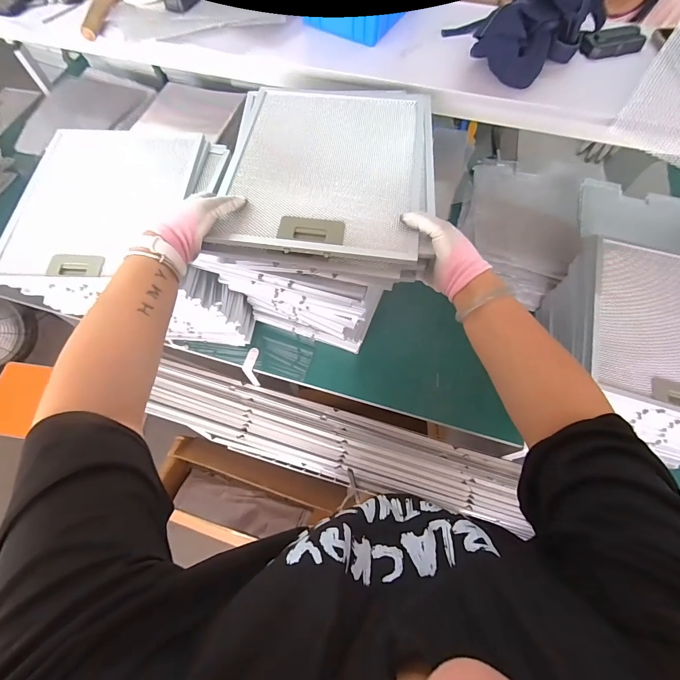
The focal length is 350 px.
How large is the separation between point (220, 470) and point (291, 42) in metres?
1.12

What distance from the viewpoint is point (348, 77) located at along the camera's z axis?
2.204 feet

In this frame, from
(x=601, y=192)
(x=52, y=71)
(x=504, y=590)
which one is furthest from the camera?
(x=52, y=71)

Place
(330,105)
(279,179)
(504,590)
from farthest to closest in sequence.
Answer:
1. (330,105)
2. (279,179)
3. (504,590)

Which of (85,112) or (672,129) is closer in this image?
(672,129)

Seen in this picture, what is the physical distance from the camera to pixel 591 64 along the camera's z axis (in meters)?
0.62

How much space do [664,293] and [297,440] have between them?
0.92 metres

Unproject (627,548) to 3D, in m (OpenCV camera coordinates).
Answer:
(0.193, 0.140, 0.236)

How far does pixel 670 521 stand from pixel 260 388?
89.1 centimetres

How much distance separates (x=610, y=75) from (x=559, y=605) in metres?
0.79

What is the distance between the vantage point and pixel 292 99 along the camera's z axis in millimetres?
581

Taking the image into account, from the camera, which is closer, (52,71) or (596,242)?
(596,242)

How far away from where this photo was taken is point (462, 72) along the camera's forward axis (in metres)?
0.62

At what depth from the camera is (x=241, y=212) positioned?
1.571 ft

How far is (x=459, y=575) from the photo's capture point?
26.6 cm

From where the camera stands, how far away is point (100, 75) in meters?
1.16

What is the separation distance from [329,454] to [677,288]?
0.86 meters

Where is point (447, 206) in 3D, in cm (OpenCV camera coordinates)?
(28.3, -35.0, 92.3)

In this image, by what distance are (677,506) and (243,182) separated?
57.8 cm

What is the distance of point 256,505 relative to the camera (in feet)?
3.70

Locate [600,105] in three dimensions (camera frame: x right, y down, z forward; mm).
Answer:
(427, -385, 577)

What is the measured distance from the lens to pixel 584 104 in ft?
1.91

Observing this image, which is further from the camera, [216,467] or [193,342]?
[216,467]
